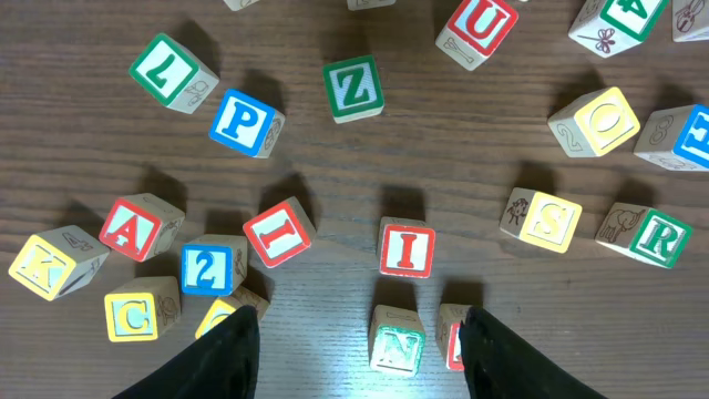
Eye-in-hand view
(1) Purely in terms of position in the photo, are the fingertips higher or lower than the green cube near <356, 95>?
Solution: lower
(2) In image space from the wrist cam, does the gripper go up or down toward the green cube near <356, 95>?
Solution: up
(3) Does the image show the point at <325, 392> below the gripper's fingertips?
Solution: yes
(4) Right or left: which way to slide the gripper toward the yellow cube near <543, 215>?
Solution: right
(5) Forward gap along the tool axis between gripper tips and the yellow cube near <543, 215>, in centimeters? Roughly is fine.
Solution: 11
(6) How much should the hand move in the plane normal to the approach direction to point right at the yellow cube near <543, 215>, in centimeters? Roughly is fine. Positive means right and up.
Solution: [11, -3]
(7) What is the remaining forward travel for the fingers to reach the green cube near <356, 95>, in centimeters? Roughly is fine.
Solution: 13
